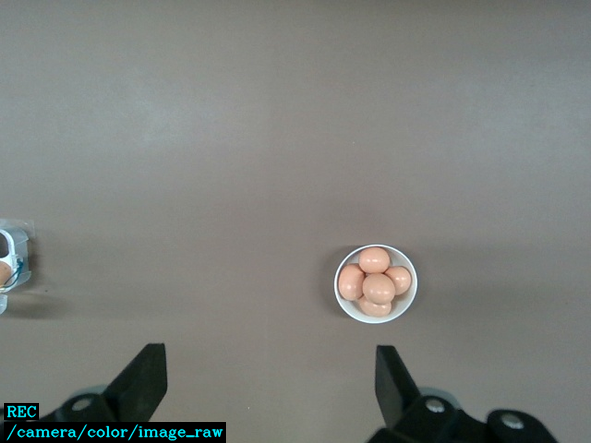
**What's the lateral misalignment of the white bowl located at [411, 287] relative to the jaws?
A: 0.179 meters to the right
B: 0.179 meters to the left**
A

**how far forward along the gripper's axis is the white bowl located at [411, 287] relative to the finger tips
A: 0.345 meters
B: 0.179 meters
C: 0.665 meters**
A

